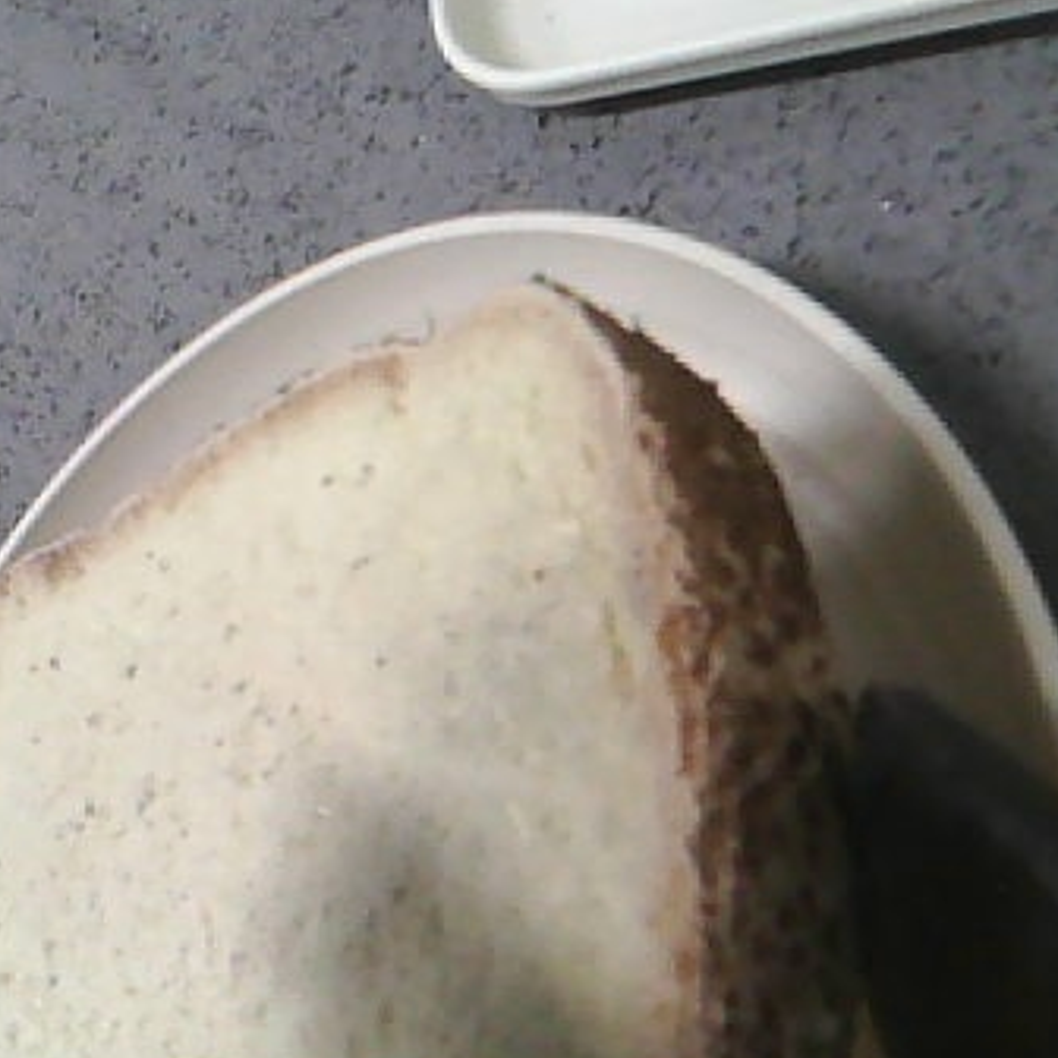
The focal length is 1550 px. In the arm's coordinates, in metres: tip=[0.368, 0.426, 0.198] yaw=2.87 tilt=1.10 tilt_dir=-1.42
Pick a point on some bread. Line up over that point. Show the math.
Bread: pixel (401, 861)
Going straight down, the gripper lands at: (473, 863)
Error right in the image ≈ -0.010 m
Error up in the image ≈ 0.003 m
Image right, in the arm's axes = (cos(yaw), sin(yaw)) = (cos(2.87), sin(2.87)) = (-0.963, 0.268)
Image up, in the arm's axes = (-sin(yaw), cos(yaw)) = (-0.268, -0.963)
Move = error right × image right + error up × image up = -0.010 × (-0.963, 0.268) + 0.003 × (-0.268, -0.963) = (0.009, -0.006) m
Goal = tip + move = (0.368, 0.426) + (0.009, -0.006) = (0.377, 0.420) m
Length of the move = √(0.009² + (-0.006)²) = 0.011 m
Lined up before moving (within 0.02 m)? 0.011 < 0.02, so yes
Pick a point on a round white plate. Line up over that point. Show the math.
Round white plate: pixel (924, 584)
Going straight down, the gripper lands at: (473, 863)
Error right in the image ≈ 0.022 m
Error up in the image ≈ 0.039 m
Image right, in the arm's axes = (cos(yaw), sin(yaw)) = (cos(2.87), sin(2.87)) = (-0.963, 0.268)
Image up, in the arm's axes = (-sin(yaw), cos(yaw)) = (-0.268, -0.963)
Move = error right × image right + error up × image up = 0.022 × (-0.963, 0.268) + 0.039 × (-0.268, -0.963) = (-0.032, -0.032) m
Goal = tip + move = (0.368, 0.426) + (-0.032, -0.032) = (0.336, 0.394) m
Length of the move = √((-0.032)² + (-0.032)²) = 0.045 m
Lined up before moving (within 0.02 m)? 0.045 ≥ 0.02, so no
